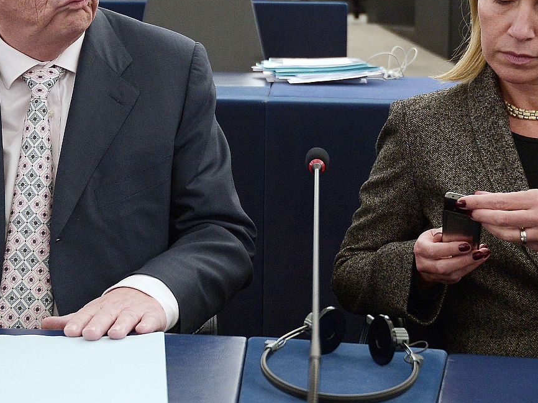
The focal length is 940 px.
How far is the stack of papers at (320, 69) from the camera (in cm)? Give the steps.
Endpoints: (254, 69), (383, 68)
Physical size ≈ 33.1 cm
Apparent size = √((383 − 254)² + (69 − 68)²) = 129 px
Depth = focal length × physical size ÷ apparent size = 940 × 33.1 ÷ 129 = 241.2 cm
